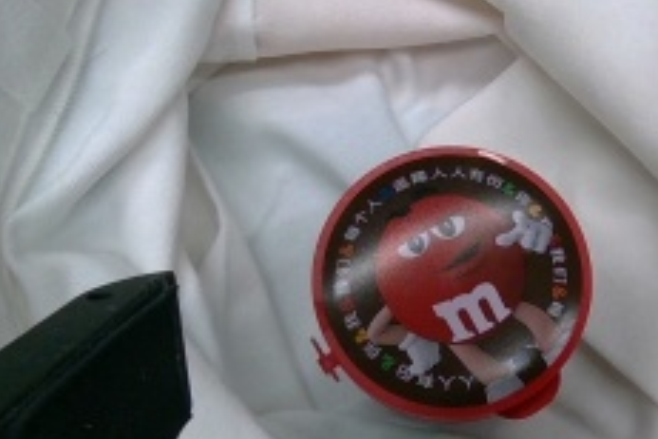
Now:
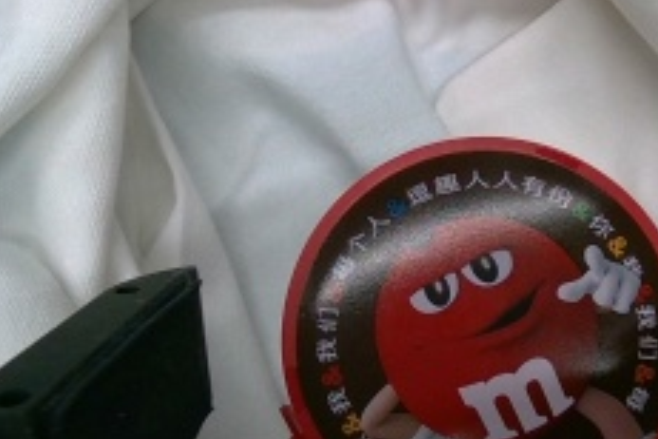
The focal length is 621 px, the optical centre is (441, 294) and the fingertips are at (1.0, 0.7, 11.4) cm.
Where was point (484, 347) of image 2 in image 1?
[448, 278]
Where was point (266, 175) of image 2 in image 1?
[287, 209]
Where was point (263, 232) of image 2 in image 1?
[285, 252]
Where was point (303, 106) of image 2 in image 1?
[314, 156]
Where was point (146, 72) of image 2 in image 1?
[193, 138]
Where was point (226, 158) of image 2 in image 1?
[256, 198]
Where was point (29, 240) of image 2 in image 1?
[118, 252]
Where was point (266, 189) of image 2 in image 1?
[287, 220]
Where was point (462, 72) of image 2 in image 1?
[435, 126]
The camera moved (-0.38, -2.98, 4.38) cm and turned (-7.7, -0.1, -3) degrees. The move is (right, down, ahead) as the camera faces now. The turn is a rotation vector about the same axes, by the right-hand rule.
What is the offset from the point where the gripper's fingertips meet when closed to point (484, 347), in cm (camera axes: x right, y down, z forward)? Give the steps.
Same point in image 1: (448, 278)
Lens distortion: small
Without the rotation = (448, 278) rotated by (7.7, 0.1, 3) degrees = (452, 194)
Parallax in y = 194 - 347 = -153 px
Pixels from centre = 194 - 294 = -100 px
Depth = (focal length * move down - pixels from centre * move ahead) / parallax = (621 * (-2.98) - (-100) * 4.38) / (-153) = (-1850.58 - (-438)) / (-153) = -1412.58 / (-153) = 9.2 cm
Right of the camera = (x - centre x) * depth / focal length = (484 - 441) * 9.2 / 621 = 0.6 cm
Down from the camera = (y - centre y) * depth / focal length = (347 - 294) * 9.2 / 621 = 0.8 cm
Offset = (right, down, depth) - fingertips = (0.6, 0.8, 9.2) - (1.0, 0.7, 11.4) = (-0.4, 0.1, -2.2) cm
Would the fingertips close on that exact spot? yes
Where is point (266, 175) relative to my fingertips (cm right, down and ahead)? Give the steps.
Same point in image 1: (287, 209)
Lens distortion: small
Without the rotation = (287, 209) rotated by (7.7, 0.1, 3) degrees = (291, 114)
Parallax in y = 114 - 175 = -61 px
Pixels from centre = 114 - 294 = -180 px
Depth = (focal length * move down - pixels from centre * move ahead) / parallax = (621 * (-2.98) - (-180) * 4.38) / (-61) = (-1850.58 - (-788.4)) / (-61) = -1062.18 / (-61) = 17.4 cm
Right of the camera = (x - centre x) * depth / focal length = (266 - 441) * 17.4 / 621 = -4.9 cm
Down from the camera = (y - centre y) * depth / focal length = (175 - 294) * 17.4 / 621 = -3.3 cm
Offset = (right, down, depth) - fingertips = (-4.9, -3.3, 17.4) - (1.0, 0.7, 11.4) = (-5.9, -4.0, 6.0) cm
Would the fingertips close on that exact spot? no
